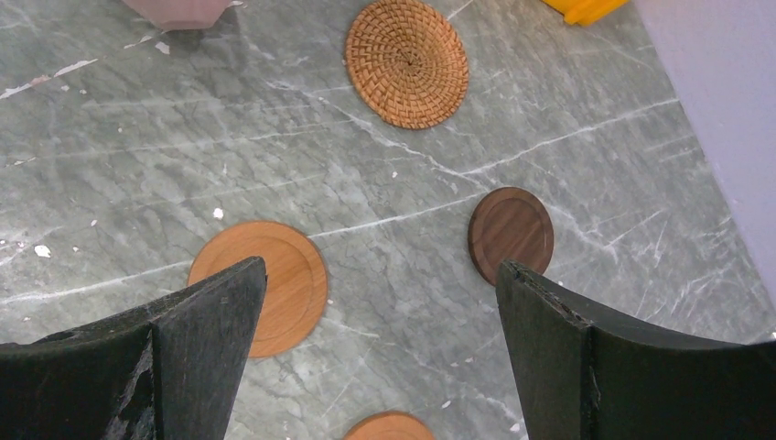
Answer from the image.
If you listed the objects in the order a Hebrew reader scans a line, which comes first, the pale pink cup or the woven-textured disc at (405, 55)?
the woven-textured disc
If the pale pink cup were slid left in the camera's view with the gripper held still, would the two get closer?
no
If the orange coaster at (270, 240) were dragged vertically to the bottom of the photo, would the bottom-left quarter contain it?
yes
